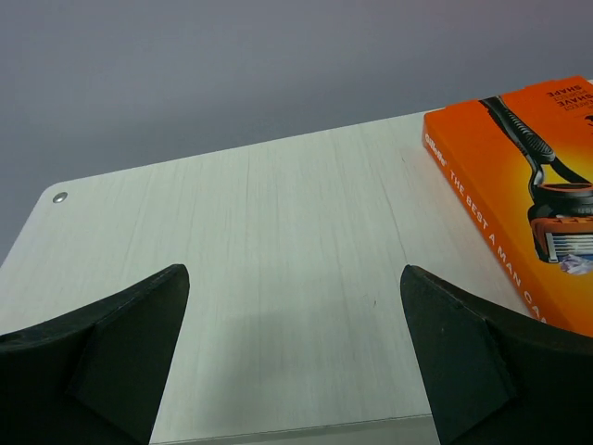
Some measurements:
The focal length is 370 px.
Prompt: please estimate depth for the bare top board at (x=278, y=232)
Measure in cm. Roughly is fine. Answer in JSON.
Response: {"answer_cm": 22}

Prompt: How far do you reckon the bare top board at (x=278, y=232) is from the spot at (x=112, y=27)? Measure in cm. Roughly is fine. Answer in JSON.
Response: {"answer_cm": 18}

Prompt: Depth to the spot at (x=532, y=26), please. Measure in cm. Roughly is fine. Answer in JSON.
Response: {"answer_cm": 26}

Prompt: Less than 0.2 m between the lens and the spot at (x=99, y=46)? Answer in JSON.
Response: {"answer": false}

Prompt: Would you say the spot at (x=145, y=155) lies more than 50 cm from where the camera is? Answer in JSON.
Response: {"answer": false}

